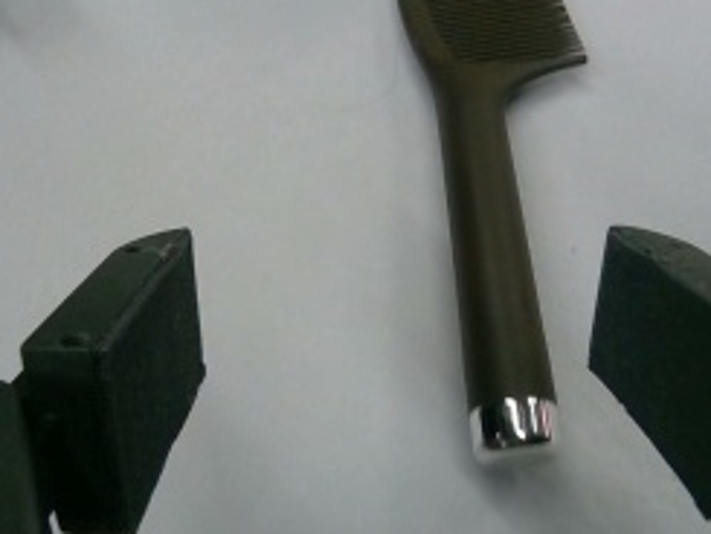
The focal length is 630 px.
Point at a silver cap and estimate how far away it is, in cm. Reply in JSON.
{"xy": [515, 422], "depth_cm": 13.0}
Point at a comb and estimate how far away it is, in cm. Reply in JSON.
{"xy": [488, 24], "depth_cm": 19.9}
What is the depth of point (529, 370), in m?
0.134
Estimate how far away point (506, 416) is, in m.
0.131
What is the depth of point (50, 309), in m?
0.201
